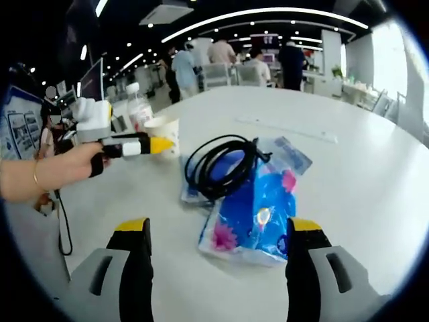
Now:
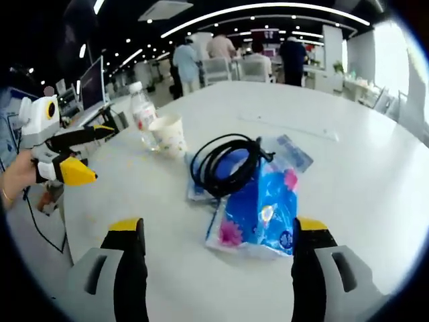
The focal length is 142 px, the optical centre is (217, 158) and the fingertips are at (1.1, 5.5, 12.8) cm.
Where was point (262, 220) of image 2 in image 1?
[258, 224]
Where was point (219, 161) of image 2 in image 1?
[215, 162]
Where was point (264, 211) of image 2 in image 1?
[260, 214]
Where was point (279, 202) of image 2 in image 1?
[277, 204]
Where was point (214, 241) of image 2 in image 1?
[207, 245]
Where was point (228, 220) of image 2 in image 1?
[222, 223]
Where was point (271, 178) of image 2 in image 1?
[267, 180]
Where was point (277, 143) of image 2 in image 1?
[274, 145]
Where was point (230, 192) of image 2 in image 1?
[225, 194]
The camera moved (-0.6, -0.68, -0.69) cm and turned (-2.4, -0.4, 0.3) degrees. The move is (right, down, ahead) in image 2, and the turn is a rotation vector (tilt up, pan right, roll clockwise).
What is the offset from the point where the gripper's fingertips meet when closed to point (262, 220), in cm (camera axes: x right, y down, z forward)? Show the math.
Match in image 1: (258, 224)
Lens distortion: too large to triangulate
Depth by eye ≈ 12.6 cm
Right of the camera ≈ 4.5 cm
Down from the camera ≈ 6.2 cm
From the fingertips = (right, down, depth) - fingertips = (4.5, 6.2, 12.6) - (1.1, 5.5, 12.8) = (3.4, 0.7, -0.2) cm
Between the fingers? maybe
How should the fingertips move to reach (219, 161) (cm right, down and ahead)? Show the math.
Match in image 1: (215, 162)
Lens distortion: small
Corrected for the turn = (215, 162) rotated by (2.4, 0.4, -0.3) degrees = (216, 156)
Parallax in y = 156 - 161 = -5 px, too small to triangulate
Depth by eye ≈ 24.4 cm
Right of the camera = (x - centre x) × depth / focal length = (219 - 217) × 24.4 / 142 = 0.3 cm
Down from the camera = (y - centre y) × depth / focal length = (161 - 158) × 24.4 / 142 = 0.5 cm
From the fingertips = (right, down, depth) - fingertips = (0.3, 0.5, 24.4) - (1.1, 5.5, 12.8) = (-0.8, -5.0, 11.6) cm
Between the fingers? no
